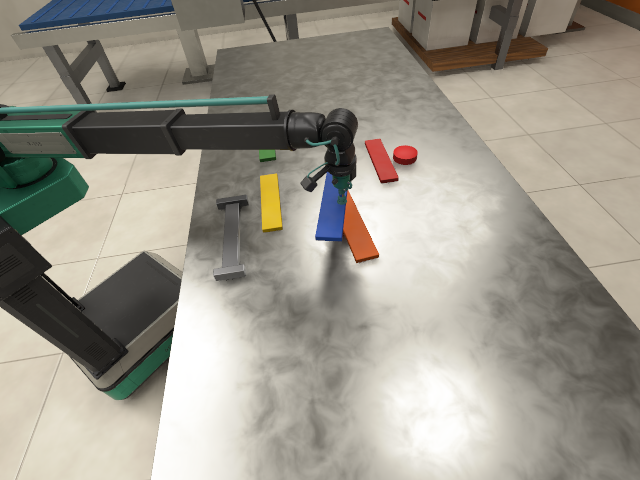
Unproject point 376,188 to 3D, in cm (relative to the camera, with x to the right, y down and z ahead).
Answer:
(16.8, -15.3, 104.9)

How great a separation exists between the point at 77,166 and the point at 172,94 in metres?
1.233

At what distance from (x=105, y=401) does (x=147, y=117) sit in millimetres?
1335

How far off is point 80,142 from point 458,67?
3.379 m

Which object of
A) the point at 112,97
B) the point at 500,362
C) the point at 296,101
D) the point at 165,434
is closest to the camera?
the point at 165,434

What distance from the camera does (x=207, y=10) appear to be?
2.418 meters

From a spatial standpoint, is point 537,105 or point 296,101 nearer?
point 296,101

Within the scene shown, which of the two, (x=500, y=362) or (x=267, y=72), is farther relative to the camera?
(x=267, y=72)

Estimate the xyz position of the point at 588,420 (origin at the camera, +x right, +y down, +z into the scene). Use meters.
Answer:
(0.459, 0.309, 0.603)

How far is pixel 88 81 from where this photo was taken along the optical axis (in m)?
3.926

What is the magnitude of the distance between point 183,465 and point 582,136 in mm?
3110

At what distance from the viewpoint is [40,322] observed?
1.088 metres

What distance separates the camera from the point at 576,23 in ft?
12.813

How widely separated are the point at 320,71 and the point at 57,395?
1.879 m

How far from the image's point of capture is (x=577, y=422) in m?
0.603

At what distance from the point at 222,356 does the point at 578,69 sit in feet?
13.231

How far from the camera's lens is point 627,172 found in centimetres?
226.5

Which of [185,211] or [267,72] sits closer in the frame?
[267,72]

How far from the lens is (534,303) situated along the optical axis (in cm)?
75.8

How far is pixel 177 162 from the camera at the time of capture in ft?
8.947

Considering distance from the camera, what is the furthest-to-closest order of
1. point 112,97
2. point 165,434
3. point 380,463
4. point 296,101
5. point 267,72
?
point 112,97
point 267,72
point 296,101
point 165,434
point 380,463

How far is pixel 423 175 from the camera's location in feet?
3.520

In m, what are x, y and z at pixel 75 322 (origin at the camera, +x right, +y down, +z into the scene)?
(-0.819, 0.276, 1.183)
